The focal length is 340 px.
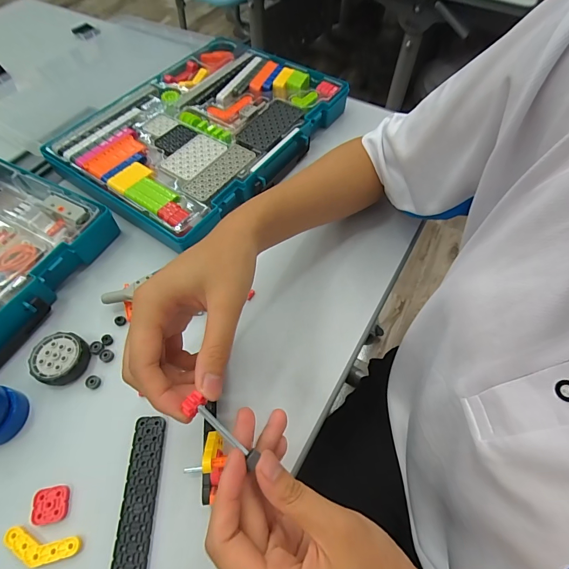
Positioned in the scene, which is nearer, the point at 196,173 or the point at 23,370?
the point at 23,370

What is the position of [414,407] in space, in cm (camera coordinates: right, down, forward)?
(11.9, 11.3, 31.5)

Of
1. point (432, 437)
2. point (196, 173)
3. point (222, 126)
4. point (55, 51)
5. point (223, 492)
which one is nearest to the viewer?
point (223, 492)

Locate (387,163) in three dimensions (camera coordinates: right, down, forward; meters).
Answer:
(0.108, -0.127, 0.362)

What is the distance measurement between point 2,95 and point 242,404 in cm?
66.3

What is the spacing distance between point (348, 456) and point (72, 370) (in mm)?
386

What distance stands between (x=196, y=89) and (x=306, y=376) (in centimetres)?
44.3

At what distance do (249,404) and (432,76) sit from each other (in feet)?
4.052

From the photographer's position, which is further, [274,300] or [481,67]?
[274,300]

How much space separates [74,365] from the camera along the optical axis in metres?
0.322

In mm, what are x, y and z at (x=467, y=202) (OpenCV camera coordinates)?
(166, -75, 312)

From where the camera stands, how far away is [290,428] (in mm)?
306

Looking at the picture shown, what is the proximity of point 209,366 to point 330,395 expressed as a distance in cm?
15.2

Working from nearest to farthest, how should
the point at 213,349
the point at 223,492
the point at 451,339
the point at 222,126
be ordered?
the point at 223,492 → the point at 213,349 → the point at 451,339 → the point at 222,126

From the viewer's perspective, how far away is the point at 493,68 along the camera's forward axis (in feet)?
0.783

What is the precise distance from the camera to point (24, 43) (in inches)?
25.26

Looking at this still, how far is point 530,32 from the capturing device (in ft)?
0.717

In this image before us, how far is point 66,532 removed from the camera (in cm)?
27.1

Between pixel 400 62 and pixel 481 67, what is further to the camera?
pixel 400 62

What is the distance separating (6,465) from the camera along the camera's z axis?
296mm

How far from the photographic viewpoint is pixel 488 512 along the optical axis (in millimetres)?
215

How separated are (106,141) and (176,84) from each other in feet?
0.505

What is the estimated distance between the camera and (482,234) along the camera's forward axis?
0.258 metres
